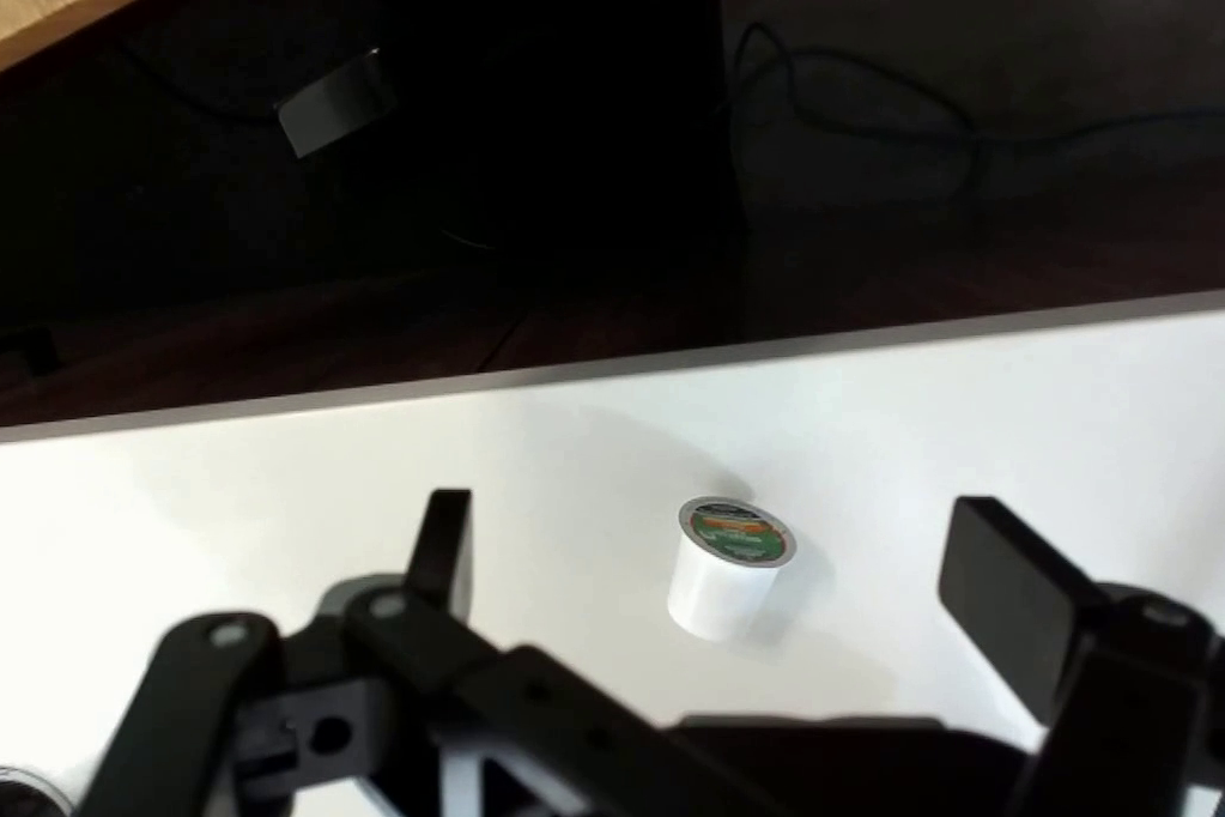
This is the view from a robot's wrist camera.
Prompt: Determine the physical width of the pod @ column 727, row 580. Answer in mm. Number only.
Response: 42

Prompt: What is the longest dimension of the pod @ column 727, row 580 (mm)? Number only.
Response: 60

